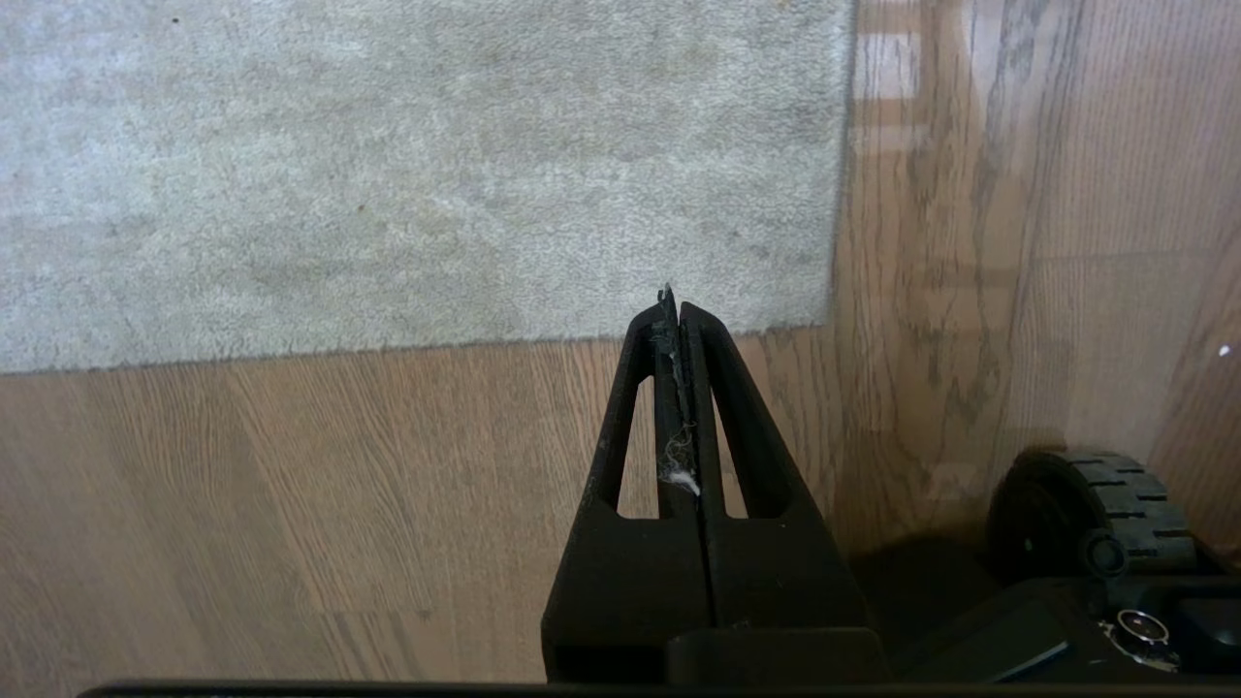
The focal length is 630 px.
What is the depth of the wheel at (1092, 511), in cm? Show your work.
Actual span ≈ 13.7 cm
Edges: (987, 519), (1174, 506)
Span in pixels = √((1174 - 987)² + (519 - 506)²) = 187 px
Distance = focal length × actual span / span in pixels = 630 × 13.7 / 187 = 46.2 cm
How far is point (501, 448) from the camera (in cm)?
53.8
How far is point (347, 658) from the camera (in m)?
0.665
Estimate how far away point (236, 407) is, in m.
0.536
